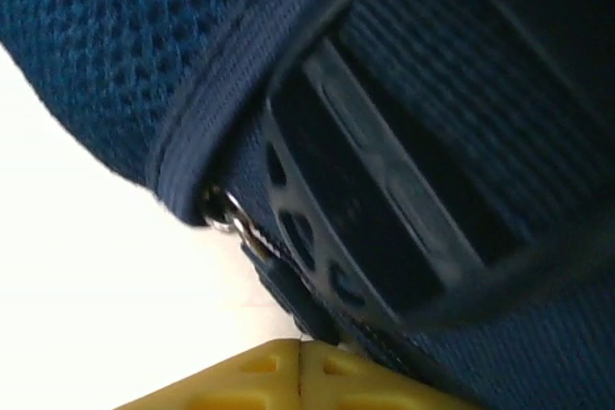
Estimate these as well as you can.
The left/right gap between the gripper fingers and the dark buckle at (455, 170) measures 0.015 m to the right.
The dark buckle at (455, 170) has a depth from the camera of 0.050 m.
